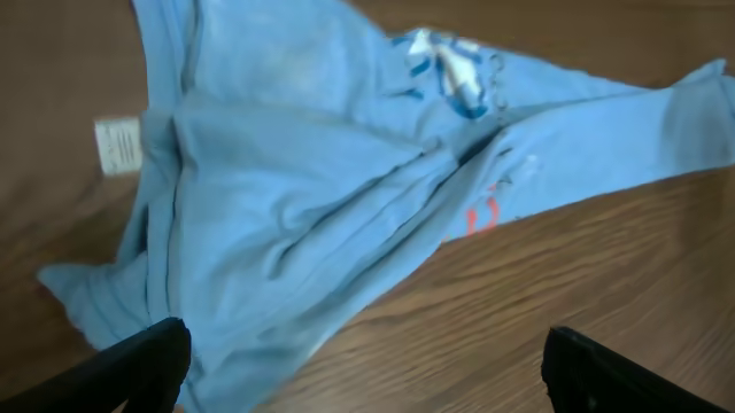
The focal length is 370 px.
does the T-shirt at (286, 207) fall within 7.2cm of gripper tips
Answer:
no
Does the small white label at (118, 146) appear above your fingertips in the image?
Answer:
yes
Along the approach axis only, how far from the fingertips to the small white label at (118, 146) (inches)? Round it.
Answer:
4in
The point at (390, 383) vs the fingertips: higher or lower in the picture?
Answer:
lower
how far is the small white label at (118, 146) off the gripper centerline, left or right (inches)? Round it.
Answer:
left: 5in
